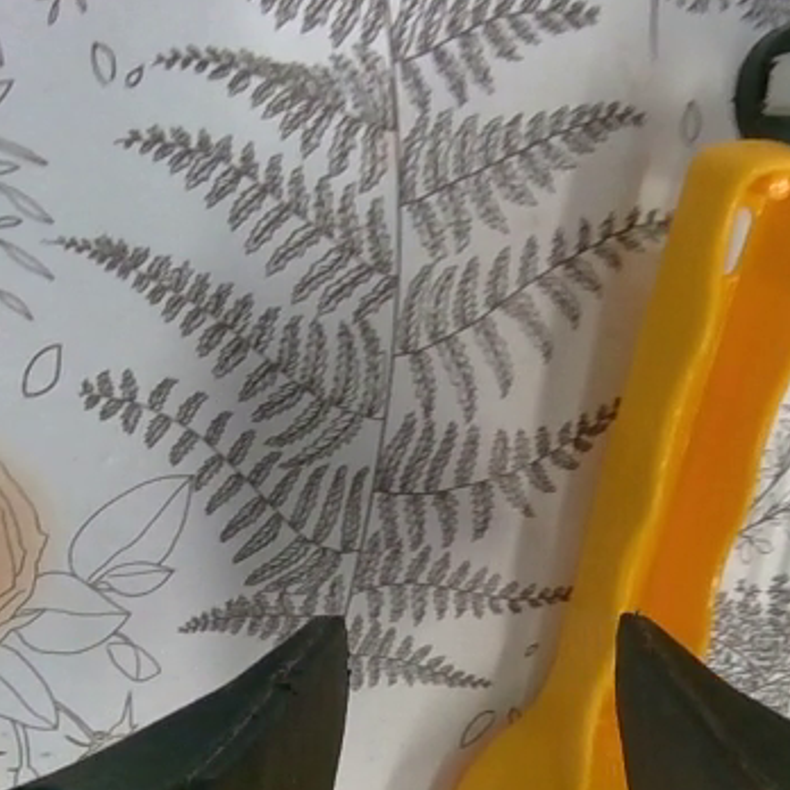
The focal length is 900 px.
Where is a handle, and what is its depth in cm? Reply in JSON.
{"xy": [723, 339], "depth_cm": 14.8}
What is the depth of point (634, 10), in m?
0.146
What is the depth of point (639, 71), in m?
0.150
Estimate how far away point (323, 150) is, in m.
0.140
